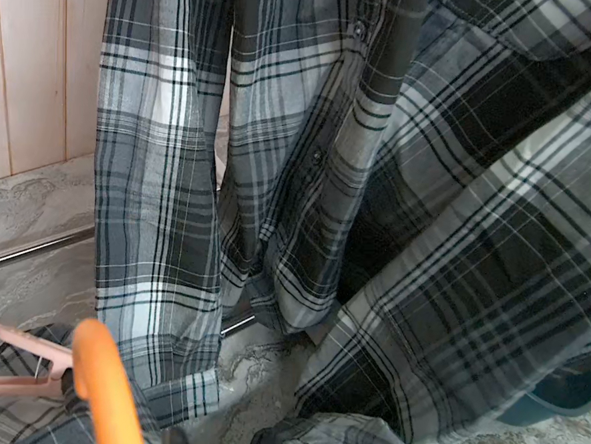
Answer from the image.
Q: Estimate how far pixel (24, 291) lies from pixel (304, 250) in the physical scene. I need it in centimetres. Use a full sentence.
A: The direct distance between pixel (304, 250) and pixel (24, 291) works out to 27.8 cm.
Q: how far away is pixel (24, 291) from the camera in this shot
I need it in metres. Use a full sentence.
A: Along the camera's viewing axis, pixel (24, 291) is 0.403 m out.
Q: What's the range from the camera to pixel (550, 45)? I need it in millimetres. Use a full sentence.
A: From the lens, pixel (550, 45) is about 276 mm away.
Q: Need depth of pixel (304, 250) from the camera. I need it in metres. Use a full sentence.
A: From the viewpoint of this photo, pixel (304, 250) is 0.395 m away.
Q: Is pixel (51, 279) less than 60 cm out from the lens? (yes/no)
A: yes
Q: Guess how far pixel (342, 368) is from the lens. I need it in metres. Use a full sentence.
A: The z-distance from the camera to pixel (342, 368) is 0.397 m.
